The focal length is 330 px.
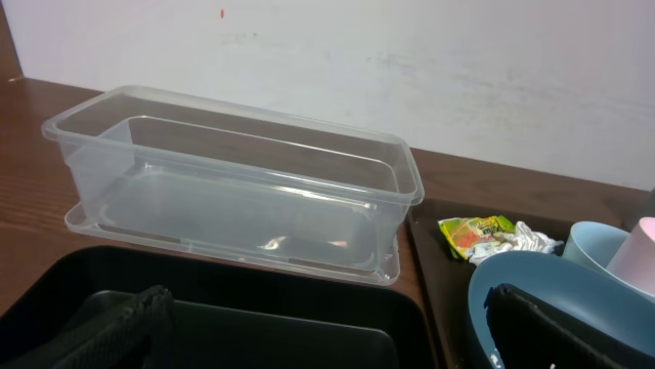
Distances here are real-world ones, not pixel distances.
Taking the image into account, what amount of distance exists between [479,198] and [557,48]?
280mm

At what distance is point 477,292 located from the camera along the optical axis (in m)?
0.280

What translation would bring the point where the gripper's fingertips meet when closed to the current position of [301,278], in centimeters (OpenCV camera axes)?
(-2.2, 3.9, 16.6)

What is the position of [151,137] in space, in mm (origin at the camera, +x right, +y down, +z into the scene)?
(-210, -56, 388)

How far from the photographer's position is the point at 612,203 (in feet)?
1.877

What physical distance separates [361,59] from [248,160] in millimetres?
277

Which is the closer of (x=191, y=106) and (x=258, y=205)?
(x=258, y=205)

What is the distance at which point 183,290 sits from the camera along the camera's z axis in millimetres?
266

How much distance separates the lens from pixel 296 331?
262 mm

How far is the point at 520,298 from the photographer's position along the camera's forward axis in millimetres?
82

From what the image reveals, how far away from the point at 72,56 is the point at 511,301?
728 mm

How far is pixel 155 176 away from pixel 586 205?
635mm

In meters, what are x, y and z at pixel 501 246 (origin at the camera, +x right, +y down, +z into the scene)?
(0.192, 0.068, 0.370)

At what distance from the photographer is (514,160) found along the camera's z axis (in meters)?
0.636

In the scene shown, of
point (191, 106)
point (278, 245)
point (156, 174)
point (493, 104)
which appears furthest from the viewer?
point (493, 104)

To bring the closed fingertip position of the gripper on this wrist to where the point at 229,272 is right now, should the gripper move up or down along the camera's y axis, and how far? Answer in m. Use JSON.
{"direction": "down", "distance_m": 0.034}

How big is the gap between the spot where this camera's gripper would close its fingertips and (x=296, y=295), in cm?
18.2

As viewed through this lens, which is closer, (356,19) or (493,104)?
(356,19)

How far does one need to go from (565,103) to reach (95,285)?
28.01 inches

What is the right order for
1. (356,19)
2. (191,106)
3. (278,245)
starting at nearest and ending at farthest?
(278,245), (191,106), (356,19)

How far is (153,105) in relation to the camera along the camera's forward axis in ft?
1.222

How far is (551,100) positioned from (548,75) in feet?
0.157

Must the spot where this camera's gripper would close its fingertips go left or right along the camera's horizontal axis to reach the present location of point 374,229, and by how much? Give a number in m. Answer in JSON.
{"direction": "right", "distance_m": 0.040}

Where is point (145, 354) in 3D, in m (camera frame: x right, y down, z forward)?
(-0.046, 0.042, 0.082)

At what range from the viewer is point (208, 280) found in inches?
10.38

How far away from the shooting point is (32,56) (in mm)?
565
